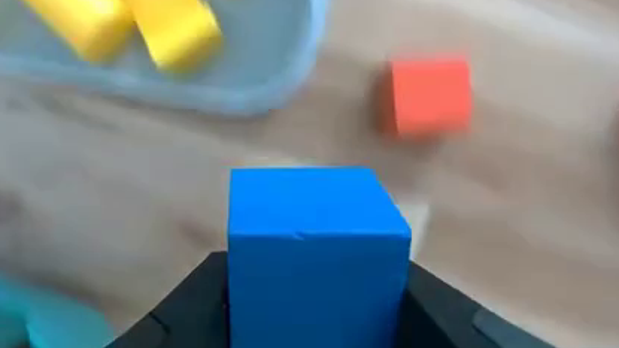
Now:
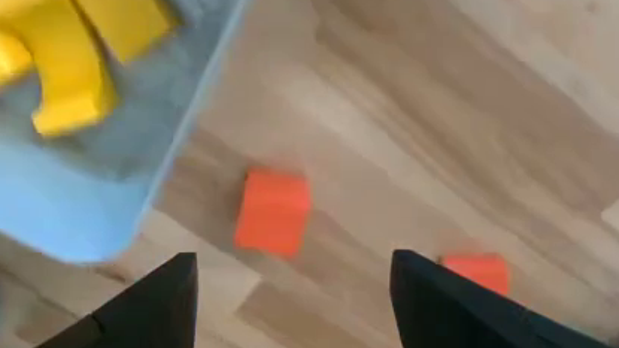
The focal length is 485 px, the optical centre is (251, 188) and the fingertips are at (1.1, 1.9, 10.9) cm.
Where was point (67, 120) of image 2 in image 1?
[184, 36]
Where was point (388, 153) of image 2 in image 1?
[512, 9]
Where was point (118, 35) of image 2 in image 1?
out of view
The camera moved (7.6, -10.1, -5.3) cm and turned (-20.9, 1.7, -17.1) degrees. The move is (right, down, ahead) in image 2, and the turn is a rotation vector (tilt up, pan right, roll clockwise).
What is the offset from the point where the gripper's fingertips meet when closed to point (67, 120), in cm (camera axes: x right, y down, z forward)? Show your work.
Same point in image 1: (184, 36)
Lens distortion: small
With the camera's turn undone = (184, 36) rotated by (20.9, -1.7, 17.1) degrees = (242, -213)
Disparity in y = -213 - 120 = -333 px
Pixels from centre = -213 - 188 = -401 px
Depth = (focal length × move down - pixels from centre × move ahead) / disparity = (485 × (-10.1) - (-401) × (-5.3)) / (-333) = (-4898.5 - 2125.3) / (-333) = -7023.8 / (-333) = 21.1 cm
Right of the camera = (x - centre x) × depth / focal length = (67 - 251) × 21.1 / 485 = -8.0 cm
Down from the camera = (y - centre y) × depth / focal length = (120 - 188) × 21.1 / 485 = -3.0 cm
From the fingertips = (right, down, depth) - fingertips = (-8.0, -3.0, 21.1) - (1.1, 1.9, 10.9) = (-9.1, -4.9, 10.2) cm
Between the fingers? no
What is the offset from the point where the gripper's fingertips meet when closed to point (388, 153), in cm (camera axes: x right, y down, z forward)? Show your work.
Same point in image 1: (512, 9)
Lens distortion: small
With the camera's turn undone = (512, 9) rotated by (20.9, -1.7, 17.1) degrees = (620, -116)
Disparity in y = -116 - 153 = -269 px
Pixels from centre = -116 - 188 = -304 px
Depth = (focal length × move down - pixels from centre × move ahead) / disparity = (485 × (-10.1) - (-304) × (-5.3)) / (-269) = (-4898.5 - 1611.2) / (-269) = -6509.7 / (-269) = 24.2 cm
Right of the camera = (x - centre x) × depth / focal length = (388 - 251) × 24.2 / 485 = 6.8 cm
Down from the camera = (y - centre y) × depth / focal length = (153 - 188) × 24.2 / 485 = -1.7 cm
From the fingertips = (right, down, depth) - fingertips = (6.8, -1.7, 24.2) - (1.1, 1.9, 10.9) = (5.7, -3.6, 13.3) cm
Between the fingers? no
